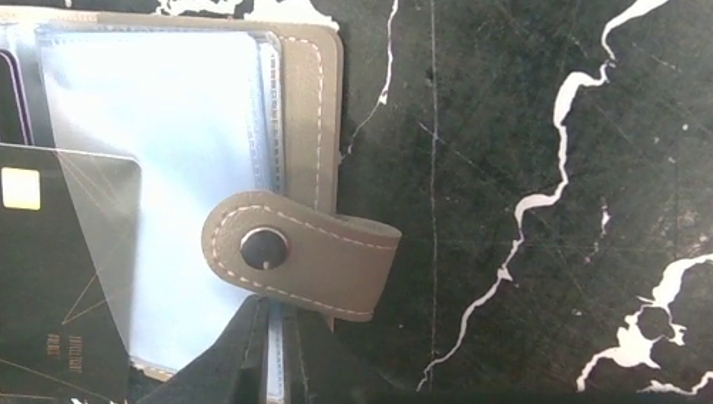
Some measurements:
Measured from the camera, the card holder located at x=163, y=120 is 14.3 cm away.
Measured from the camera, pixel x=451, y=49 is 12.0 cm away.
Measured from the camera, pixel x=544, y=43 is 11.5 cm away.
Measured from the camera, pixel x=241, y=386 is 9.0 cm away.
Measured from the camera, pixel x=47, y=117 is 15.0 cm away.
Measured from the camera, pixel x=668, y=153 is 11.6 cm away.
